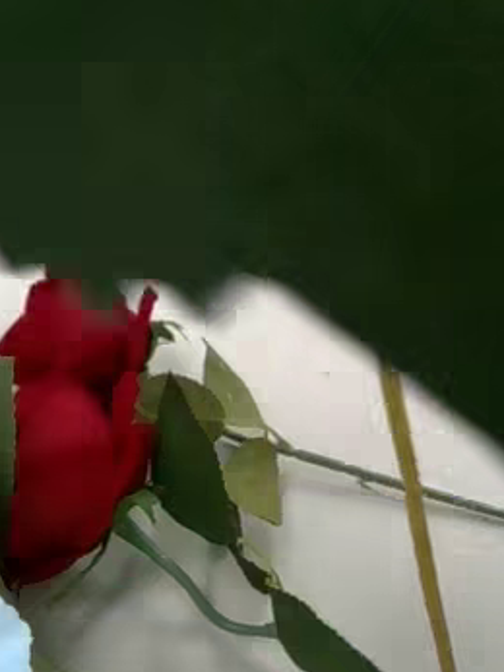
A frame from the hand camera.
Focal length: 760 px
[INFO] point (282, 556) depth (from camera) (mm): 362
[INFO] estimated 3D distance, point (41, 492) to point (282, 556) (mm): 128
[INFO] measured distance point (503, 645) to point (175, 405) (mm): 204
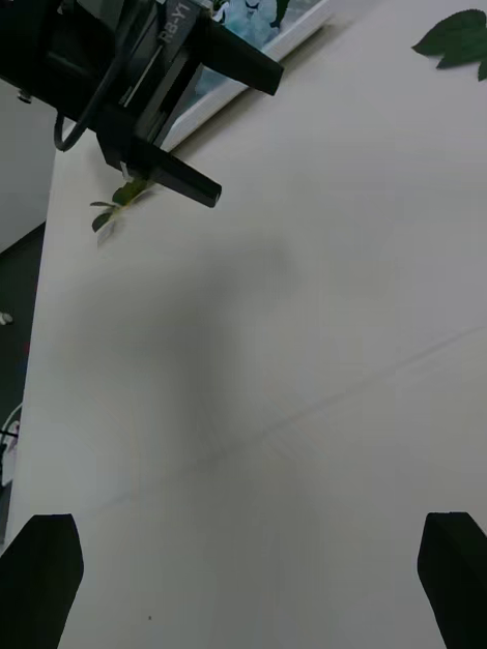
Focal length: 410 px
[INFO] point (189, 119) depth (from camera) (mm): 552
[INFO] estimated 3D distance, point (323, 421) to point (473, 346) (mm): 105
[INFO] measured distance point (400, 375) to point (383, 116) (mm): 287
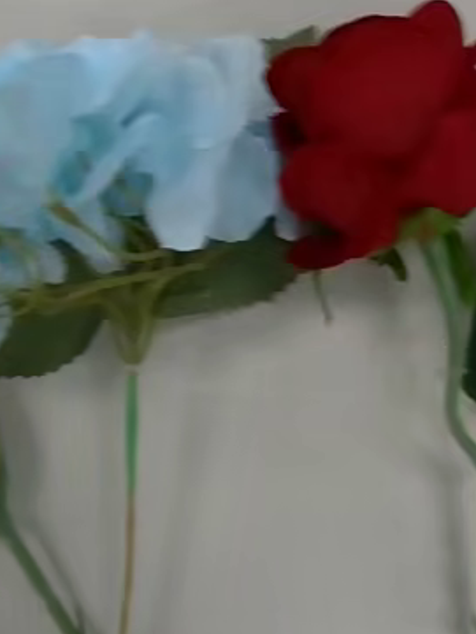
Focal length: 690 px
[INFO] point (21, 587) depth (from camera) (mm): 301
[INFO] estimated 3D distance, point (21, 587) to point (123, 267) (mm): 168
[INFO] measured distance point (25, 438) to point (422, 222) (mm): 189
